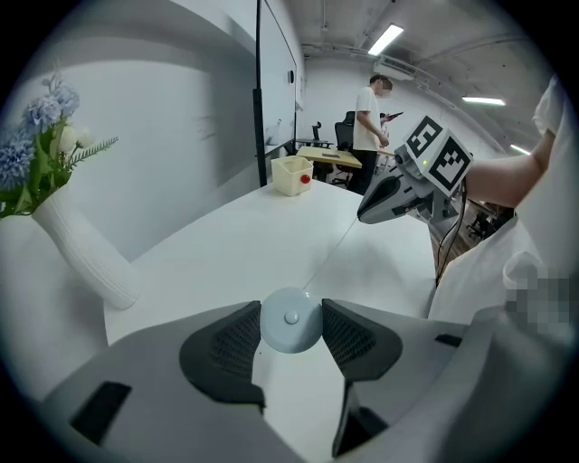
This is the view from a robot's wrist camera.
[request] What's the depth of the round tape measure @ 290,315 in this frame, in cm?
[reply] 10.3cm
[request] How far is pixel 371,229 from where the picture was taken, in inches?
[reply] 13.7in
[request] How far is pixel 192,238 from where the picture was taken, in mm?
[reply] 305mm
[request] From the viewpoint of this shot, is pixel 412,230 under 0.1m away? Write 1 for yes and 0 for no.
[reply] 0
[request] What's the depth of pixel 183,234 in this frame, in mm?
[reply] 313mm
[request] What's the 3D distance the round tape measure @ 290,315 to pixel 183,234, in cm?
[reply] 36.1cm
